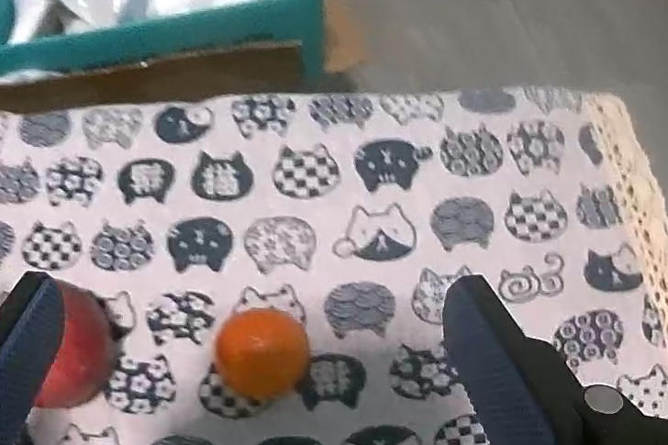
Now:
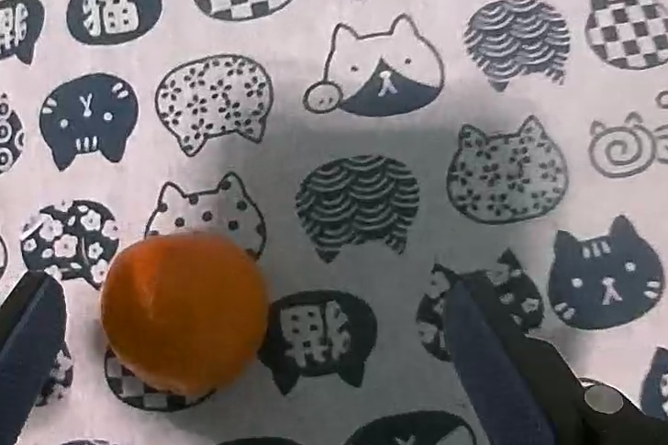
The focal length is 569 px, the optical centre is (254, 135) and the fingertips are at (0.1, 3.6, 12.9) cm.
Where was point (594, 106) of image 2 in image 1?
[504, 262]
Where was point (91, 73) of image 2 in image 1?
[204, 217]
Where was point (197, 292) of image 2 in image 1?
[270, 344]
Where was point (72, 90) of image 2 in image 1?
[190, 225]
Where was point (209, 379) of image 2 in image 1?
[266, 398]
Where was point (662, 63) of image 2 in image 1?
[552, 237]
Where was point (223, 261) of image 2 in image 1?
[287, 326]
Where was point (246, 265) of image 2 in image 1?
[300, 329]
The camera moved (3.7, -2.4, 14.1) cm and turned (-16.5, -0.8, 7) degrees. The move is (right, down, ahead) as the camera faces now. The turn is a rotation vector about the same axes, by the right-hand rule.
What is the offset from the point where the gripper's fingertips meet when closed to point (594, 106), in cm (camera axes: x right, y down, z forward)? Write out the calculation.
In image 1: (504, 262)
Lens distortion: too large to triangulate
Estimated depth ≈ 17.4 cm
Right of the camera ≈ 11.9 cm
Down from the camera ≈ -1.0 cm
From the fingertips = (right, down, depth) − fingertips = (11.9, -1.0, 17.4) − (0.1, 3.6, 12.9) = (11.8, -4.6, 4.5) cm
Would the fingertips close on that exact spot? no
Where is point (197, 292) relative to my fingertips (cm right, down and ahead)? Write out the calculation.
In image 1: (270, 344)
Lens distortion: small
Corrected for the turn = (270, 344) rotated by (16.5, 0.8, -7) degrees = (291, 168)
Shift in y = 168 − 292 = -124 px
Pixels from centre = 168 − 135 = 33 px
Depth = (focal length × move down − pixels from centre × move ahead) ÷ shift = (569 × (-2.4) − 33 × 14.1) ÷ (-124) = (-1365.6 − 465.3) ÷ (-124) = -1830.9 ÷ (-124) = 14.8 cm
Right of the camera = (x − centre x) × depth ÷ focal length = (197 − 254) × 14.8 ÷ 569 = -1.5 cm
Down from the camera = (y − centre y) × depth ÷ focal length = (292 − 135) × 14.8 ÷ 569 = 4.1 cm
From the fingertips = (right, down, depth) − fingertips = (-1.5, 4.1, 14.8) − (0.1, 3.6, 12.9) = (-1.6, 0.5, 1.9) cm
Would the fingertips close on that exact spot? no
